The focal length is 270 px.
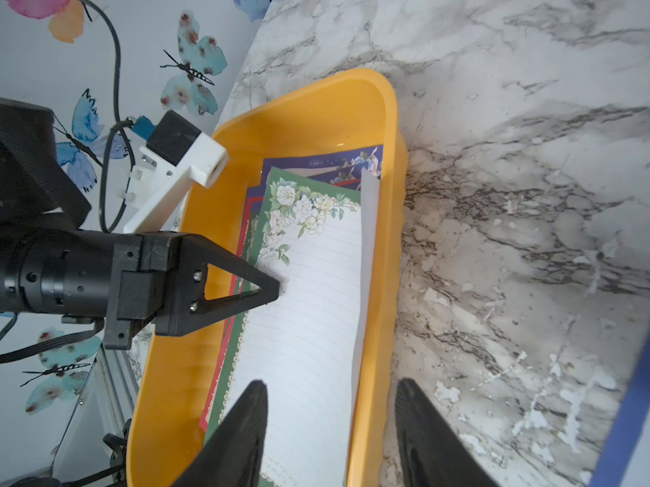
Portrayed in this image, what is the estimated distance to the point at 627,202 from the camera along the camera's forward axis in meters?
0.16

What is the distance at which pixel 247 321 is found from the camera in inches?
9.15

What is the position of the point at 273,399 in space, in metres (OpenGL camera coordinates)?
(-0.038, -0.107, -0.202)

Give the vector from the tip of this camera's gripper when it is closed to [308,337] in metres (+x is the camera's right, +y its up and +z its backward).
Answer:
(-0.012, -0.012, -0.099)

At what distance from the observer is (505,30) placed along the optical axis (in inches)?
8.71

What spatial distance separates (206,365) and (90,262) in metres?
0.19

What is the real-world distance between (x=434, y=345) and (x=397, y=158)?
0.13 meters

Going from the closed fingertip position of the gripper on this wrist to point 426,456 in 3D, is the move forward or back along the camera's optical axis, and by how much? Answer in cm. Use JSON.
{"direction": "back", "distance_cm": 2.7}

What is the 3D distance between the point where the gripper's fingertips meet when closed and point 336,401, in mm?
86

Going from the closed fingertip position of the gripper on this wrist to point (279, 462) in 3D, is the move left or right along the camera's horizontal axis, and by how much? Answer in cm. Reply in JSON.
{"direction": "left", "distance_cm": 3.1}

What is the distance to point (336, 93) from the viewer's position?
8.66 inches

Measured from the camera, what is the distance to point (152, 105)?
0.46 metres

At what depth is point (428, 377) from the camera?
194 mm

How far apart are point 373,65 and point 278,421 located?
0.33 m

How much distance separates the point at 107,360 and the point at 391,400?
0.53 m

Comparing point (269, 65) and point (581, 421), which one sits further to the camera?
point (269, 65)

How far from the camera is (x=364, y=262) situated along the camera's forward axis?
0.16 metres

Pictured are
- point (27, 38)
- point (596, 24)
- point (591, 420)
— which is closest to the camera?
point (591, 420)

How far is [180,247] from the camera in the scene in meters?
0.17

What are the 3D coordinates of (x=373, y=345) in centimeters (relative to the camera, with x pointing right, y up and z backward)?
(2.7, -5.3, -15.1)

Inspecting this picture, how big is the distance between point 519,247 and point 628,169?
69mm

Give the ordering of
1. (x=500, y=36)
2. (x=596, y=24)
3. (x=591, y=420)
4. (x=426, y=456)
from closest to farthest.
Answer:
(x=426, y=456), (x=591, y=420), (x=596, y=24), (x=500, y=36)

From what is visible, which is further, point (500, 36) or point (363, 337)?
point (500, 36)

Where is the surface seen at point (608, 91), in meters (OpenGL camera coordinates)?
(0.182, 0.091, -0.174)

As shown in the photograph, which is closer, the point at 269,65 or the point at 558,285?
the point at 558,285

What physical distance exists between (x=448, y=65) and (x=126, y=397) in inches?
23.17

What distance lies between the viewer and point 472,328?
0.612 ft
